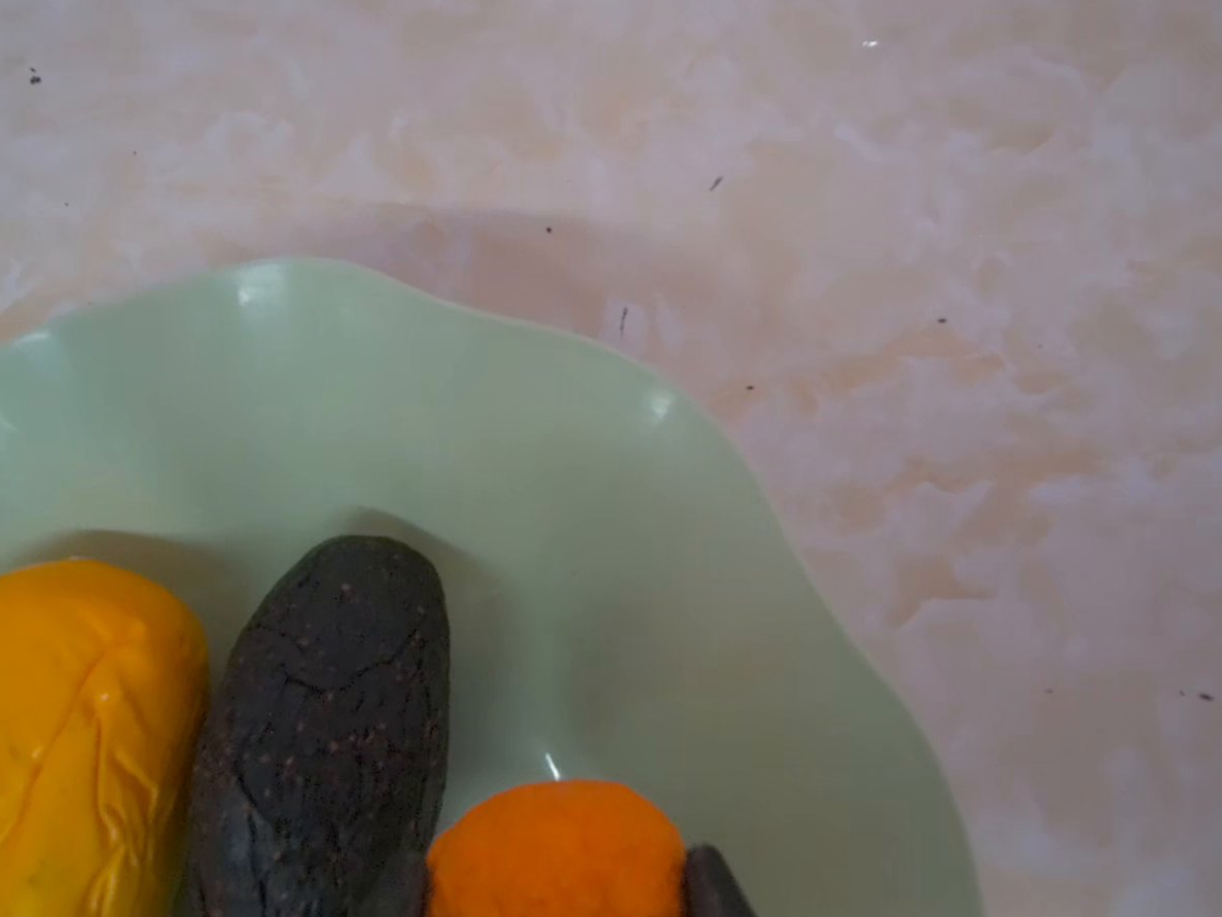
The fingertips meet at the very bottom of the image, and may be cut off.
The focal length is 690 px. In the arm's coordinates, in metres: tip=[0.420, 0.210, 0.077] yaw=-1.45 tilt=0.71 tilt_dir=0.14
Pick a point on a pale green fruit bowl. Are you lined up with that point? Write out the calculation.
Pale green fruit bowl: pixel (315, 391)
Going straight down, the gripper lands at: (539, 892)
Offset right in the picture: about -0.042 m
Offset up in the picture: about 0.076 m
Picture right, in the arm's axes = (cos(yaw), sin(yaw)) = (cos(-1.45), sin(-1.45)) = (0.121, -0.993)
Picture up, in the arm's axes = (-sin(yaw), cos(yaw)) = (0.993, 0.121)
Move = offset right * picture right + offset up * picture up = -0.042 * (0.121, -0.993) + 0.076 * (0.993, 0.121) = (0.070, 0.051) m
Goal = tip + move = (0.420, 0.210) + (0.070, 0.051) = (0.490, 0.261) m
Length of the move = sqrt(0.070^2 + 0.051^2) = 0.087 m
Lined up (within 0.02 m)? 0.087 >= 0.02, so no
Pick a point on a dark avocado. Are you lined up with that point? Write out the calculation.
Dark avocado: pixel (325, 754)
Going straight down, the gripper lands at: (539, 892)
Offset right in the picture: about -0.037 m
Offset up in the picture: about 0.015 m
Picture right, in the arm's axes = (cos(yaw), sin(yaw)) = (cos(-1.45), sin(-1.45)) = (0.121, -0.993)
Picture up, in the arm's axes = (-sin(yaw), cos(yaw)) = (0.993, 0.121)
Move = offset right * picture right + offset up * picture up = -0.037 * (0.121, -0.993) + 0.015 * (0.993, 0.121) = (0.010, 0.039) m
Goal = tip + move = (0.420, 0.210) + (0.010, 0.039) = (0.430, 0.249) m
Length of the move = sqrt(0.010^2 + 0.039^2) = 0.040 m
Lined up (within 0.02 m)? 0.040 >= 0.02, so no
